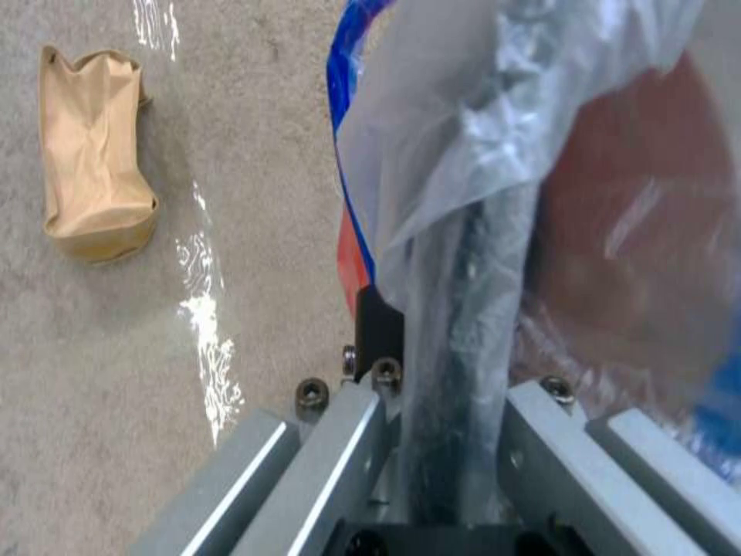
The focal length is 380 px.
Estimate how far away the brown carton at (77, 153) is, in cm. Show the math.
True size ≈ 8.6 cm
Opposite edges: (41, 155), (136, 150)
Size in the image = sqrt((136 - 41)^2 + (155 - 150)^2) = 95 px
Distance from the camera = focal length * true size / size in the image = 380 * 8.6 / 95 = 34.4 cm
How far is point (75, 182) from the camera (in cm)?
34.0
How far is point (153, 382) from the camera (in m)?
0.41
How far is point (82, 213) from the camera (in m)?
0.33
